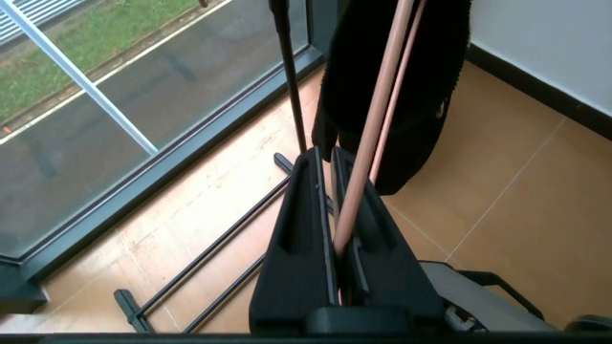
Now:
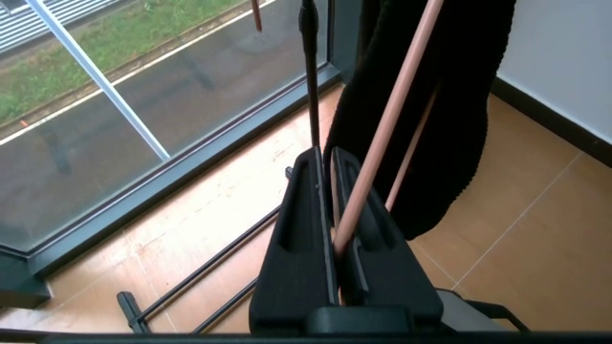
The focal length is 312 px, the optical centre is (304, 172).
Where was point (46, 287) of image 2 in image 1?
[41, 291]
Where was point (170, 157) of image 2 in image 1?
[158, 151]
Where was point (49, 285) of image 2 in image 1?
[44, 289]
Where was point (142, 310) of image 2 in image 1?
[141, 305]
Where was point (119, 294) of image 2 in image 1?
[115, 292]
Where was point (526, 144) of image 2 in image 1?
[510, 115]
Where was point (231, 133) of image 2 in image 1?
[217, 124]
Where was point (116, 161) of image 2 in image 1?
[101, 159]
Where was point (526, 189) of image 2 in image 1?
[512, 159]
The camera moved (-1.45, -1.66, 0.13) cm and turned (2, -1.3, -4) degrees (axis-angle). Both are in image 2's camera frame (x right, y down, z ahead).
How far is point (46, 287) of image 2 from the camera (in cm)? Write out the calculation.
In image 1: (41, 291)
Lens distortion: small
Without the rotation = (41, 291) rotated by (-2, 1.3, 4) degrees = (42, 283)
Disparity in x = 42 - 46 = -4 px, too small to triangulate
Depth ≈ 113.8 cm
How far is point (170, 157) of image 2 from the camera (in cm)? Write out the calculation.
In image 1: (158, 151)
Lens distortion: small
Without the rotation = (158, 151) rotated by (-2, 1.3, 4) degrees = (168, 152)
Disparity in y = 152 - 157 = -5 px, too small to triangulate
Depth ≈ 128.3 cm
